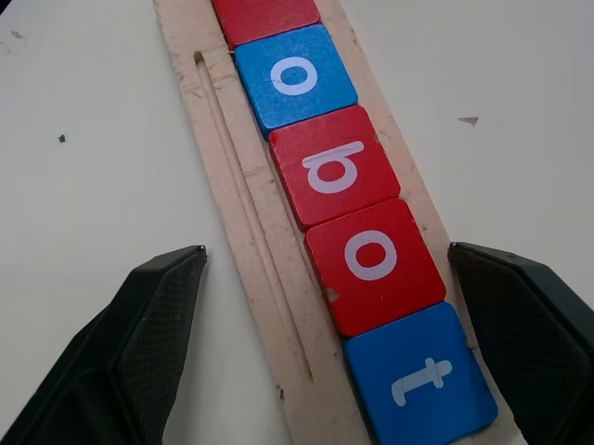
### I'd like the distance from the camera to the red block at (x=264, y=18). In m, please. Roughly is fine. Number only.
0.11

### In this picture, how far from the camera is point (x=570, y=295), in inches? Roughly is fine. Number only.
3

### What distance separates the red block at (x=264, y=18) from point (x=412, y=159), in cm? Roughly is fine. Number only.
6

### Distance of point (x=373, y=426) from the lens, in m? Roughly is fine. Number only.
0.08

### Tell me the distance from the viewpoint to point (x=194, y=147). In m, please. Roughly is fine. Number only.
0.12

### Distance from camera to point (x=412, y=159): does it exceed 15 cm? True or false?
False.

